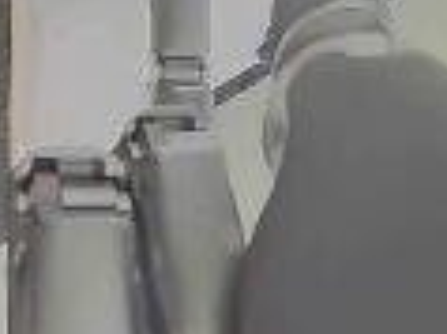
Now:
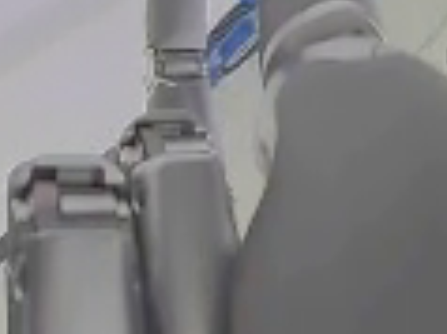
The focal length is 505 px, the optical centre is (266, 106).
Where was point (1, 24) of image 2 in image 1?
out of view
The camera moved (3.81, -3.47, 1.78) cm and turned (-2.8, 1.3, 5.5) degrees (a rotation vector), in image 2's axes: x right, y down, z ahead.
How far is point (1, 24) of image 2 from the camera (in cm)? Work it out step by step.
Same point in image 1: out of view, so can't triangulate
Depth by eye ≈ 16.3 cm
